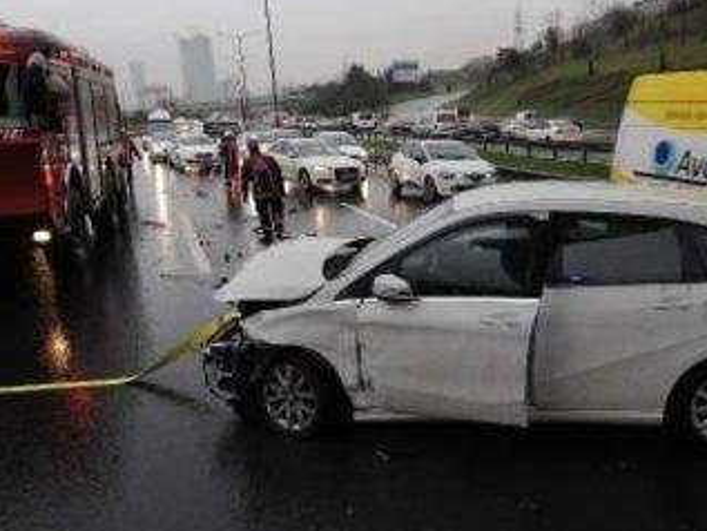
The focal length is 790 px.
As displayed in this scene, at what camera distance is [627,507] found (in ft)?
14.5

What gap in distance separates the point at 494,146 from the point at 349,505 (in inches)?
1217

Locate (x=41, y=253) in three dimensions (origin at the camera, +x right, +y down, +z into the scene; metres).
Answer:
(-5.02, -0.18, 13.77)

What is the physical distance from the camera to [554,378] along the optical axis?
502 centimetres

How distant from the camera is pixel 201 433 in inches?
232

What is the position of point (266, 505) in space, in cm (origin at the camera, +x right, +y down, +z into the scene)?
(-50, 143, 479)

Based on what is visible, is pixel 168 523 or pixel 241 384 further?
pixel 241 384

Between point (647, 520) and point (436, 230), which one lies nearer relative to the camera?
point (647, 520)

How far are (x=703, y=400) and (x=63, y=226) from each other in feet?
28.4

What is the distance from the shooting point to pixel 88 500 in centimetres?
506

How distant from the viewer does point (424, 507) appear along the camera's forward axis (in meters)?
4.61

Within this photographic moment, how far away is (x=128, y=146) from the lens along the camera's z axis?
80.2ft

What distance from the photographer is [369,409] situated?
5.41 metres

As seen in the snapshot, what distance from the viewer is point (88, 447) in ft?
19.2

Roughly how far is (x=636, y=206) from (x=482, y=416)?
1.69m

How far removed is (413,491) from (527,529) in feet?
2.57

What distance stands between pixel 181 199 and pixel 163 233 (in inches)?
253

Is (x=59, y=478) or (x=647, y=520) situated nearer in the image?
(x=647, y=520)

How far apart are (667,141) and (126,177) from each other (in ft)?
53.6

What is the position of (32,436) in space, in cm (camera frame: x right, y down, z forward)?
(-231, 125, 612)

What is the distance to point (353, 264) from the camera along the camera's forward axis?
547 centimetres
